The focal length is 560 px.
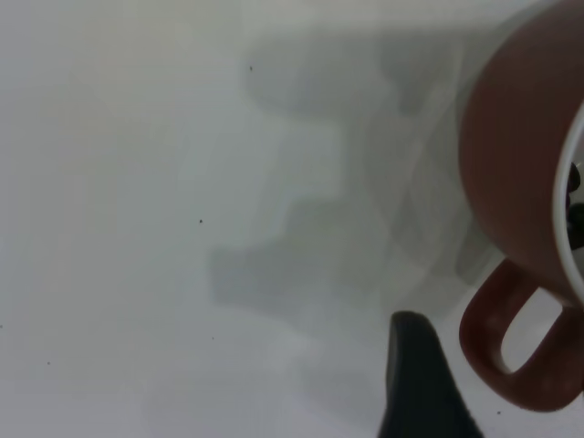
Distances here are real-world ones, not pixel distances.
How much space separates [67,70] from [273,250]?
108 mm

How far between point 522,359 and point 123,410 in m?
0.178

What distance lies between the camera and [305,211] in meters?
0.226

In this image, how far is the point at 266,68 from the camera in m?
0.214

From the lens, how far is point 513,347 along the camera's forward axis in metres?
0.231

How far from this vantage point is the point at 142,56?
218 millimetres

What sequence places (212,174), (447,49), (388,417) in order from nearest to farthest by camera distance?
(388,417) < (447,49) < (212,174)

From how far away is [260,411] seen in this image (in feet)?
0.828

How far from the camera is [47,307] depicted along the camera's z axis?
0.252 meters

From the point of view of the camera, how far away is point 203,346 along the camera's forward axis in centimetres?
24.8

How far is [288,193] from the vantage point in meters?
0.224

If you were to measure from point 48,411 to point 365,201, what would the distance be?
180 millimetres

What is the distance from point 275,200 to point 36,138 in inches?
4.00

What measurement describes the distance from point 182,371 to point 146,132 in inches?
4.22

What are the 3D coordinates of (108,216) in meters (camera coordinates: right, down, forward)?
(-0.080, -0.004, 0.237)

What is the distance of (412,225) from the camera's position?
222 millimetres

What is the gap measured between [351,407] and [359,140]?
0.385 ft

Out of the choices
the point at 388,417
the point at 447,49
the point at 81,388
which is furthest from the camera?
the point at 81,388

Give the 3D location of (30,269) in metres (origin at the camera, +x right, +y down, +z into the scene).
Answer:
(-0.117, 0.019, 0.248)

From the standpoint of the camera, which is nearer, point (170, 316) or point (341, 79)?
point (341, 79)

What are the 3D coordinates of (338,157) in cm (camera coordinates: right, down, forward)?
(1.6, -2.7, 21.8)

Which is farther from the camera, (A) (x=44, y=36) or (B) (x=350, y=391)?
(B) (x=350, y=391)
